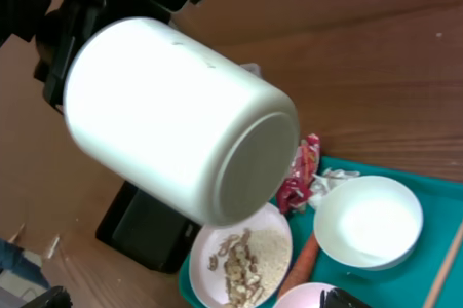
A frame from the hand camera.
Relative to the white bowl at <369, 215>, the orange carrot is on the left in the image.
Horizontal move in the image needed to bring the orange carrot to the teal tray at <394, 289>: right.
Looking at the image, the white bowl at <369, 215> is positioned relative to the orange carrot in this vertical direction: up.
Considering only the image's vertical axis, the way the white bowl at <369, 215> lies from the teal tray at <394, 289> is up.
